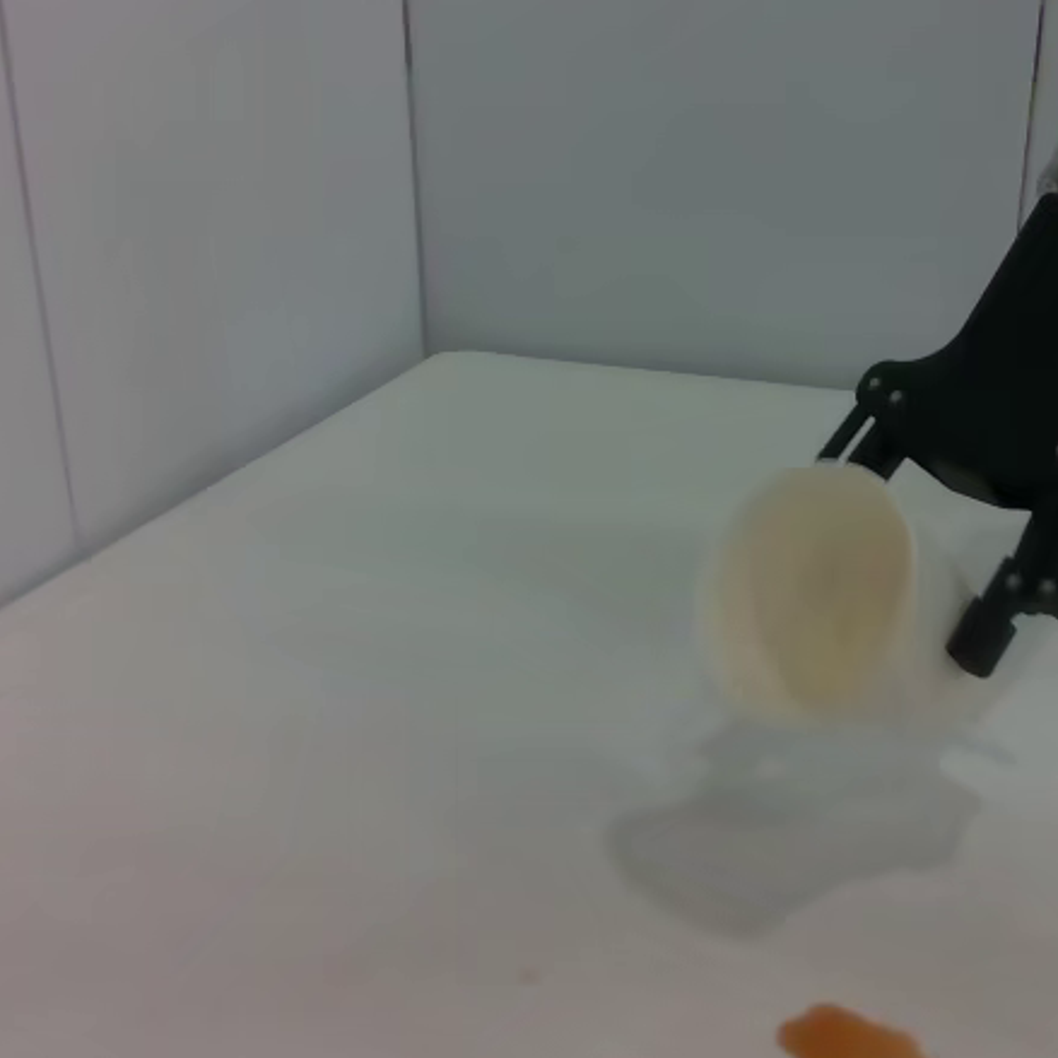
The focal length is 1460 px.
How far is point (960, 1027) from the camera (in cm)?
39.8
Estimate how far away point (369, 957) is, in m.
0.418
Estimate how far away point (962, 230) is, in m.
0.849
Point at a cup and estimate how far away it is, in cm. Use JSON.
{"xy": [813, 591], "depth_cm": 43.0}
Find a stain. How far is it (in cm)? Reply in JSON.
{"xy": [854, 1044], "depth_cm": 39.1}
